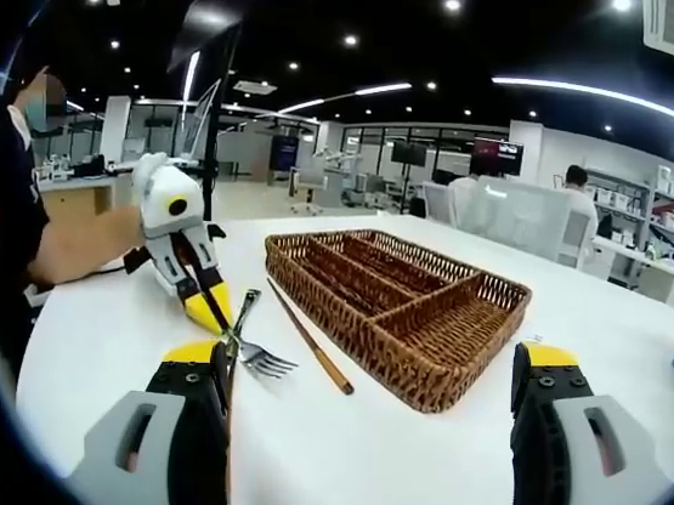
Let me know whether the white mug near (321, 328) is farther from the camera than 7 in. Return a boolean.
I don't see the white mug anywhere in the frame.
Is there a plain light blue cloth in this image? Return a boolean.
false
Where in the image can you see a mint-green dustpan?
The camera can't see the mint-green dustpan from here.
Give the pixel coordinates of the brown wicker tray.
(402, 295)
